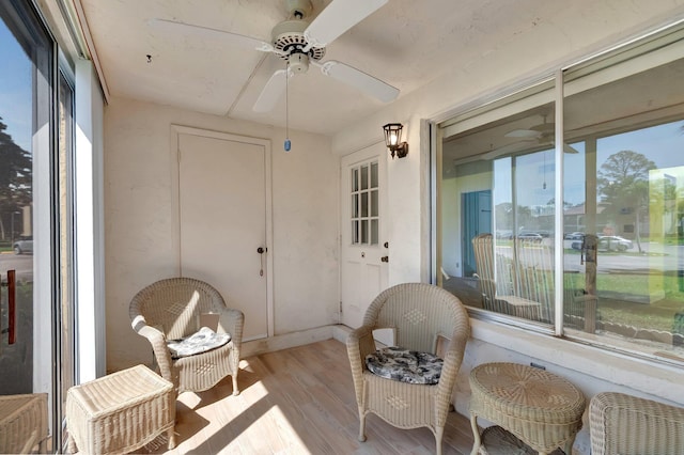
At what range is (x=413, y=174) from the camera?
2596 mm

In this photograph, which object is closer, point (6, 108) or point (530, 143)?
point (6, 108)

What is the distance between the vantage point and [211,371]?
226 cm

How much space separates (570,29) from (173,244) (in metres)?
3.30

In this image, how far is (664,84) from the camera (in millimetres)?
1562

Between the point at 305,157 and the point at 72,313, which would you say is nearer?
the point at 72,313

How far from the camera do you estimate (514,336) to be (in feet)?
6.07

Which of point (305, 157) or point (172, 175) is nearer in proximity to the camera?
point (172, 175)

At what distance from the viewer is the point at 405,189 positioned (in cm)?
267

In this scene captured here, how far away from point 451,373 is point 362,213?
2076 millimetres

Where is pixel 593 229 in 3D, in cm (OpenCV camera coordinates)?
(154, 1, 185)

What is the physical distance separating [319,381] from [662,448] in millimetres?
2131

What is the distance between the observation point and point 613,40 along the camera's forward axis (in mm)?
1493

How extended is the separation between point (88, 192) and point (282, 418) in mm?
2005

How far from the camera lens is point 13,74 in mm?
1209

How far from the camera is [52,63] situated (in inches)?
63.3

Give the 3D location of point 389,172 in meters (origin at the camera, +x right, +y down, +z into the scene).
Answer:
(0.45, -0.52, 2.86)

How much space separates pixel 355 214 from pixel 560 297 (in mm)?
2207

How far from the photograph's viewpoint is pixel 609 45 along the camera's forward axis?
153 centimetres

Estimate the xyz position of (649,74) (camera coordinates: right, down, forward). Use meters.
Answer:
(1.59, -0.79, 1.56)

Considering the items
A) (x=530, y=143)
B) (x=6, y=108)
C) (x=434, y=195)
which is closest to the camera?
(x=6, y=108)

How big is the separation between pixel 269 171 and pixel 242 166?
0.30 meters

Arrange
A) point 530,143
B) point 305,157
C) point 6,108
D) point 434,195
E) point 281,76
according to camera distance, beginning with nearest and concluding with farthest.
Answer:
point 6,108
point 281,76
point 530,143
point 434,195
point 305,157
